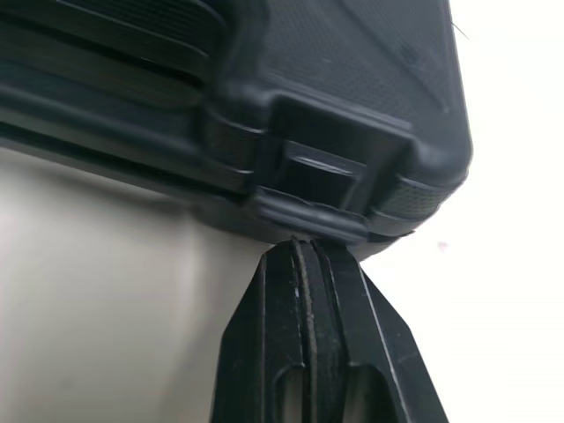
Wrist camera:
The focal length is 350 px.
From the camera's point of view, is the spot at pixel [240, 241] or the latch at pixel [317, 173] farther away? Answer in a sentence.
I think the spot at pixel [240, 241].
What is the distance between the camera and the spot at pixel [343, 60]? Tell me briefly.
About 0.071 m.
Is the camera more than 0.14 m away from the spot at pixel [82, 289]?
No.
At what distance from the camera does the spot at pixel [304, 46] appear? Answer in a sentence.
It's about 0.069 m away.
